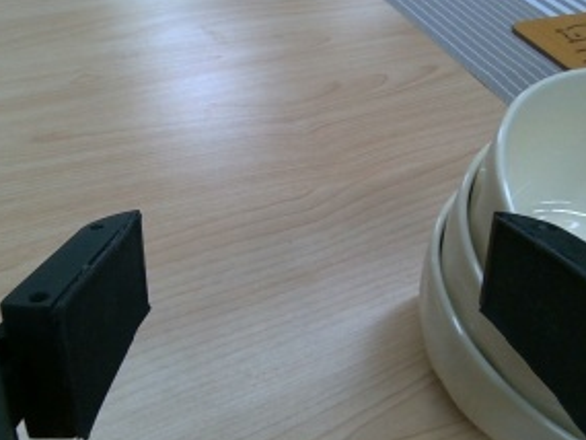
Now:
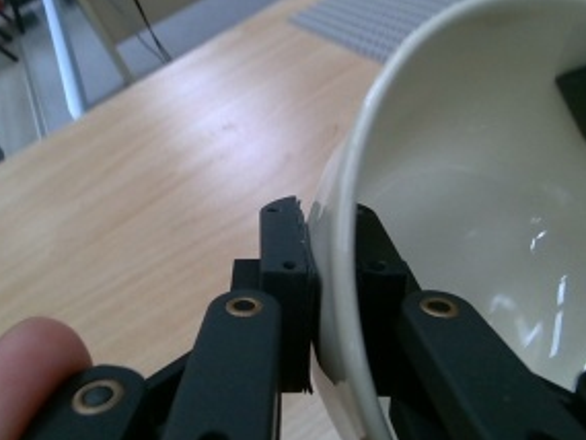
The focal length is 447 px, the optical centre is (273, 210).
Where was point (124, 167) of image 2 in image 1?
[164, 32]
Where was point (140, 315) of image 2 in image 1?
[169, 168]
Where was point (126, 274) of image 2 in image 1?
[157, 128]
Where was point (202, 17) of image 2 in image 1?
out of view
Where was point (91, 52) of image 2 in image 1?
out of view
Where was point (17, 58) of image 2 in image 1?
out of view
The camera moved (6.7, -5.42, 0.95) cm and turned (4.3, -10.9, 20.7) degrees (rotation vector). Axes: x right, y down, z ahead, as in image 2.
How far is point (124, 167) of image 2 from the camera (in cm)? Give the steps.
Match in image 1: (164, 32)
Lens distortion: small
With the camera's turn undone = (164, 32) rotated by (-4.3, 10.9, -20.7) degrees = (205, 107)
Disparity in x = 205 − 124 = 81 px
Pixels from centre = 205 − 273 = -68 px
Depth = (focal length × move right − pixels from centre × move ahead) ÷ disparity = (447 × 6.7 − (-68) × 0.95) ÷ 81 = (2994.9 − (-64.6)) ÷ 81 = 3059.5 ÷ 81 = 37.8 cm
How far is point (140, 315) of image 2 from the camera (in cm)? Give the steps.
Match in image 1: (169, 168)
Lens distortion: small
With the camera's turn undone = (169, 168) rotated by (-4.3, 10.9, -20.7) degrees = (252, 225)
Disparity in x = 252 − 140 = 112 px
Pixels from centre = 252 − 273 = -21 px
Depth = (focal length × move right − pixels from centre × move ahead) ÷ disparity = (447 × 6.7 − (-21) × 0.95) ÷ 112 = (2994.9 − (-19.95)) ÷ 112 = 3014.85 ÷ 112 = 26.9 cm
